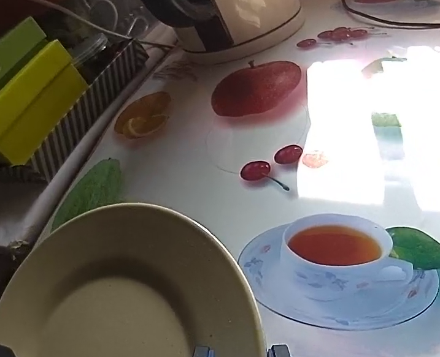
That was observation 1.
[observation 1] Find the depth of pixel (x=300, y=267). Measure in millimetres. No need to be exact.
Roughly 193 millimeters.

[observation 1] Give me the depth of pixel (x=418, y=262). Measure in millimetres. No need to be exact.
Roughly 168 millimeters.

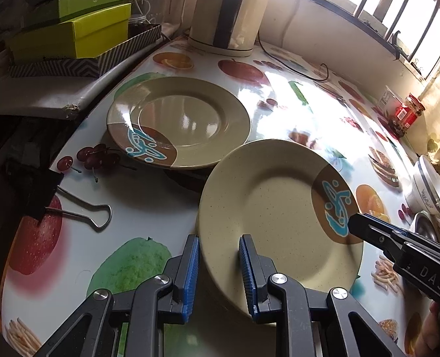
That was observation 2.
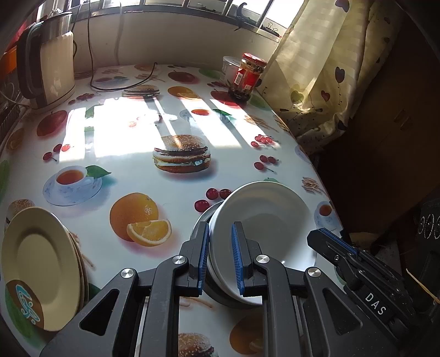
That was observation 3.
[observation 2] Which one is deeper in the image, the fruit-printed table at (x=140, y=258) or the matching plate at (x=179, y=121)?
The matching plate.

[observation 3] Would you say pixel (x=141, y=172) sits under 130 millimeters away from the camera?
Nope.

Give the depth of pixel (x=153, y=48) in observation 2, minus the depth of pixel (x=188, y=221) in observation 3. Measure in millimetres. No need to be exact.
155 millimeters.

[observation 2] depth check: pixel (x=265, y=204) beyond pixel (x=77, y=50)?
Nope.

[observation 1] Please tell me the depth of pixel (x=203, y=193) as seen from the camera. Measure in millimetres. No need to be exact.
Roughly 262 millimeters.

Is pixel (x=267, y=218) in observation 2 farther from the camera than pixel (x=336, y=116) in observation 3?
Nope.

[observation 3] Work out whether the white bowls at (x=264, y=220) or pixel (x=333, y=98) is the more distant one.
Pixel (x=333, y=98).

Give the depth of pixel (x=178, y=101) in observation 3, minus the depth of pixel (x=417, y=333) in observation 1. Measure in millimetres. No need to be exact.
197 millimeters.

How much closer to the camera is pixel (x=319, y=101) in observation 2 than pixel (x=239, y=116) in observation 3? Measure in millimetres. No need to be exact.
52 millimeters.

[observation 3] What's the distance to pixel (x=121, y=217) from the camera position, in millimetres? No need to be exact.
Roughly 181 millimeters.

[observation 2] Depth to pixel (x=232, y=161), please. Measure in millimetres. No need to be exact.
Roughly 148 millimeters.

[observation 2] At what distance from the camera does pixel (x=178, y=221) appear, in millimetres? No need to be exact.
Roughly 150 millimeters.

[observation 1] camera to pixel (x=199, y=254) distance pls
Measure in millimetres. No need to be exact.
Roughly 137 millimeters.

